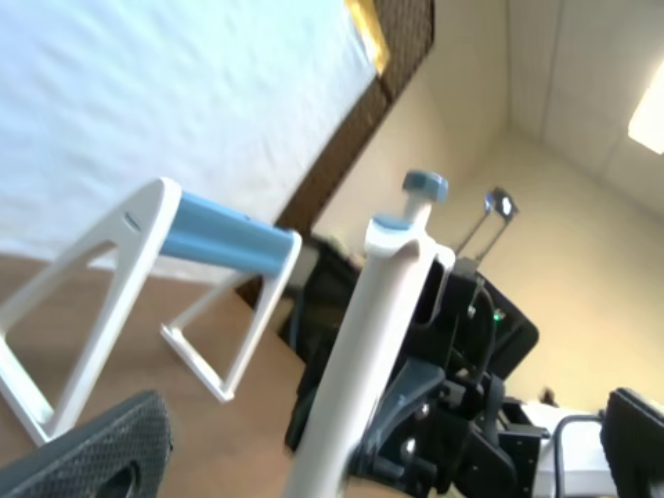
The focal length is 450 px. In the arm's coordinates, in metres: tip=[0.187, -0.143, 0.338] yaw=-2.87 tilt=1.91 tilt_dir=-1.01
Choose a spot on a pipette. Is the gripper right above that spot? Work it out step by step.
Pipette: at (371, 345)
Spot straight below the gripper: below the picture
Offset right in the picture: about -0.004 m
Offset up in the picture: about 0.071 m
Picture right, in the arm's axes = (cos(yaw), sin(yaw)) = (cos(-2.87), sin(-2.87)) = (-0.963, -0.268)
Picture up, in the arm's axes = (-sin(yaw), cos(yaw)) = (0.268, -0.963)
Move = offset right * picture right + offset up * picture up = -0.004 * (-0.963, -0.268) + 0.071 * (0.268, -0.963) = (0.023, -0.067) m
Goal = tip + move = (0.187, -0.143) + (0.023, -0.067) = (0.210, -0.210) m
Distance to move = sqrt(0.023^2 + (-0.067)^2) = 0.071 m
Lined up (within 0.02 m)? 0.071 >= 0.02, so no
